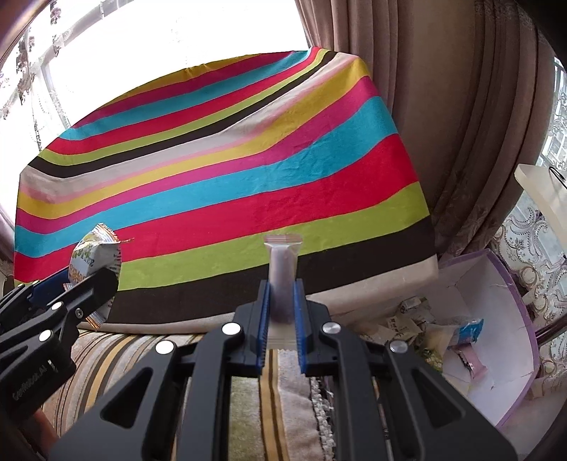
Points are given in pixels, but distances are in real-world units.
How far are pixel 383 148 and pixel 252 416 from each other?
0.304 meters

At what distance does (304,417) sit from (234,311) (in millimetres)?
114

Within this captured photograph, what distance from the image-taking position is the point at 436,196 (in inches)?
30.23

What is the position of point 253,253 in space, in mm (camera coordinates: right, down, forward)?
(-31, 21, 231)

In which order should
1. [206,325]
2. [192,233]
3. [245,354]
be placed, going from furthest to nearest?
[192,233] > [206,325] > [245,354]

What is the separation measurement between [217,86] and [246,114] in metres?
0.195

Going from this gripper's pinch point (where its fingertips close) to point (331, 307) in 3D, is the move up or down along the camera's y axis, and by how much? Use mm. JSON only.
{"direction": "down", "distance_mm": 32}

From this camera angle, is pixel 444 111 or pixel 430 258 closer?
pixel 430 258

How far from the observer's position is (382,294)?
7.55 inches

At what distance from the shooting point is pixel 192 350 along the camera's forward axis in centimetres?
7.1

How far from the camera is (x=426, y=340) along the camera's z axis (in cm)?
22.8

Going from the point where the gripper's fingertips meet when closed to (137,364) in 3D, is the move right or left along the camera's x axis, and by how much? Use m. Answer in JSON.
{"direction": "left", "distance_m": 0.051}

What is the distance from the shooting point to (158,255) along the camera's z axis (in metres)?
0.239

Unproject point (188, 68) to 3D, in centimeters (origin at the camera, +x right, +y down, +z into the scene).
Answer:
(-27.2, -47.4, 45.2)

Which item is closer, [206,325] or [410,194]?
[206,325]

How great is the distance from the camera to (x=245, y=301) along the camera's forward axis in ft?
0.645

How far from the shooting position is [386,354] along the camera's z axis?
6.4 centimetres

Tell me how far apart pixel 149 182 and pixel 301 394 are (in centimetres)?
40.2

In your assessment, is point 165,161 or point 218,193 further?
point 165,161

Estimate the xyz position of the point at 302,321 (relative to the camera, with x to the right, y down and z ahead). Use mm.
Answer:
(8, 35, 82)

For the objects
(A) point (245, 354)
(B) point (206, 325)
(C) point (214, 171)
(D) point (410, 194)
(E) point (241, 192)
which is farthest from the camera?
(C) point (214, 171)

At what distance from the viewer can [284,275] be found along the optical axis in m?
0.122

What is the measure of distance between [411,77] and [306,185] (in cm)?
44.4

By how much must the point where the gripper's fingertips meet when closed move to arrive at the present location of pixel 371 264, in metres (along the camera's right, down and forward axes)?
(0.090, -0.005, 0.081)

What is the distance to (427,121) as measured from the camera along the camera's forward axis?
1.617 feet

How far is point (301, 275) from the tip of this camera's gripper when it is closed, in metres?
0.083

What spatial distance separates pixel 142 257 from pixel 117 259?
0.156 m
